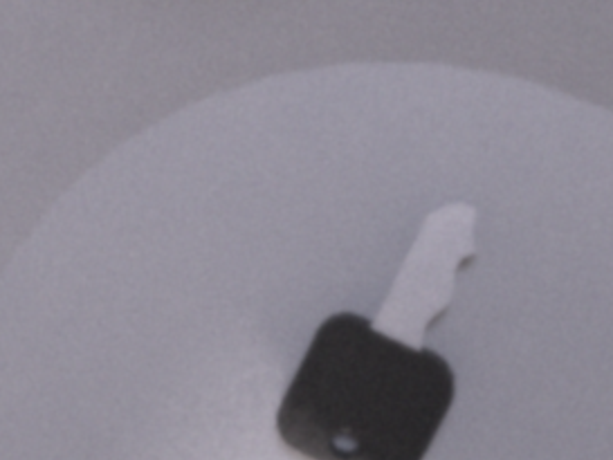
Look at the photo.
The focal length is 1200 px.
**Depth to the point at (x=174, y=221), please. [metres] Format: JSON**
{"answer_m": 0.147}

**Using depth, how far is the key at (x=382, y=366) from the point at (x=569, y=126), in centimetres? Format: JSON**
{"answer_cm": 3.5}

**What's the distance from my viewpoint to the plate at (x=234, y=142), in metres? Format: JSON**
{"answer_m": 0.145}

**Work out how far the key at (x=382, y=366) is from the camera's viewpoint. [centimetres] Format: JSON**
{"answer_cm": 14.4}

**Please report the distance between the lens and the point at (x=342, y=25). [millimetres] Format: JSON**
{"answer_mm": 139}

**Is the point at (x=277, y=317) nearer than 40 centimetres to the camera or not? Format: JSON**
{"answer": true}

